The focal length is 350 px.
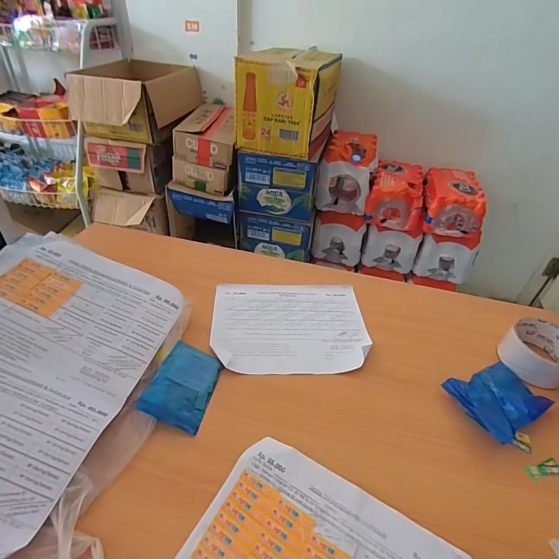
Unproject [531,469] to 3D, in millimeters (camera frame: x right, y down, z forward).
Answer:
(255, 193, 358)

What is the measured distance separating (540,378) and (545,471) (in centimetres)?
11.2

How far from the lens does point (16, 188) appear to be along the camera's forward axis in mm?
1457

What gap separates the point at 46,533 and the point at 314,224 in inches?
49.49

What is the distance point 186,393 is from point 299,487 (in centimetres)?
15.2

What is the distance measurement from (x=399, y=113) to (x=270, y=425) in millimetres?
1576

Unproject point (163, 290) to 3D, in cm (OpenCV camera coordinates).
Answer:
(-14.9, 1.5, 45.0)

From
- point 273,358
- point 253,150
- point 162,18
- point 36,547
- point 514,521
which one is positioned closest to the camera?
point 36,547

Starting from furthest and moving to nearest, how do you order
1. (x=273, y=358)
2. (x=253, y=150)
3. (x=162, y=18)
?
(x=162, y=18) → (x=253, y=150) → (x=273, y=358)

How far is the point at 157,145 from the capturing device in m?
1.304

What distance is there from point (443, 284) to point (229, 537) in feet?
4.476

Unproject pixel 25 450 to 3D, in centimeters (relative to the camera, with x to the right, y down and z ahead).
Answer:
(-22.2, 14.9, 30.5)

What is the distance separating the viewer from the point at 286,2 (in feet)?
4.694

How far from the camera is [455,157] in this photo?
5.092 ft

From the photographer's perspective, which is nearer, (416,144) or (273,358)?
(273,358)

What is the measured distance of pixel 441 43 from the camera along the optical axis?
1.392m

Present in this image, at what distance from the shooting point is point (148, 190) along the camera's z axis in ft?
4.482

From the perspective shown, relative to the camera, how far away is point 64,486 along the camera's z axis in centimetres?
30.0

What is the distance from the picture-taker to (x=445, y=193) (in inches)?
48.31

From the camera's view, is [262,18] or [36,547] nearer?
[36,547]

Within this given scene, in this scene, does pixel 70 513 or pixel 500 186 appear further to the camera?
pixel 500 186

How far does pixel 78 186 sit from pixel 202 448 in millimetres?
1344

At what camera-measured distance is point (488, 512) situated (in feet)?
1.081
